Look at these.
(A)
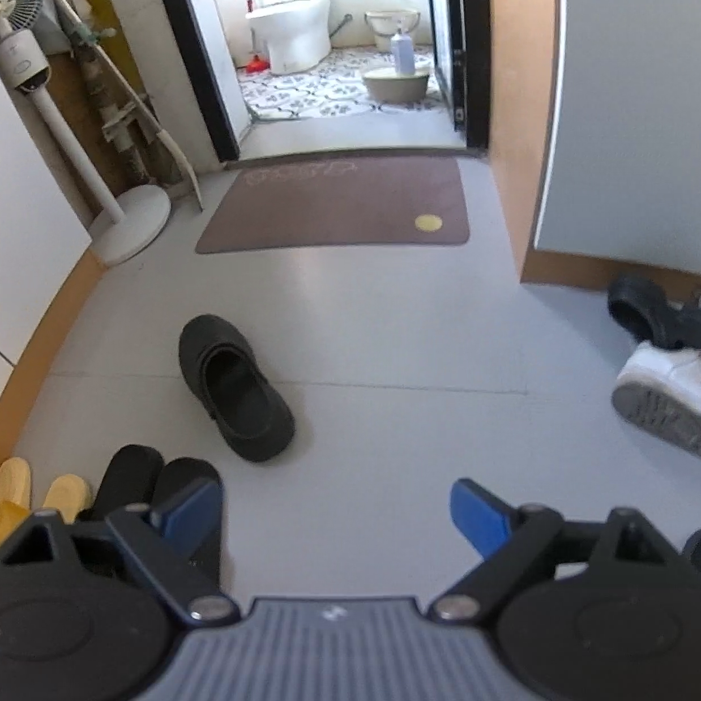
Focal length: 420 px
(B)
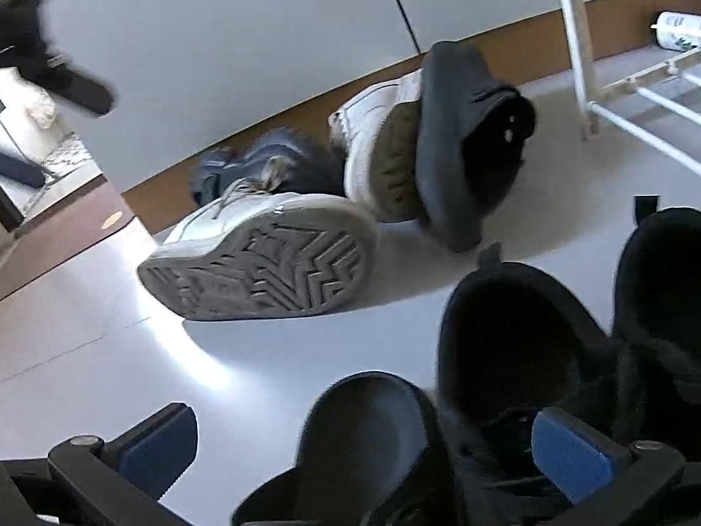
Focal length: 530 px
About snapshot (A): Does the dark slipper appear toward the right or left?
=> Left
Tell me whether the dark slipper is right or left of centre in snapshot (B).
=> Right
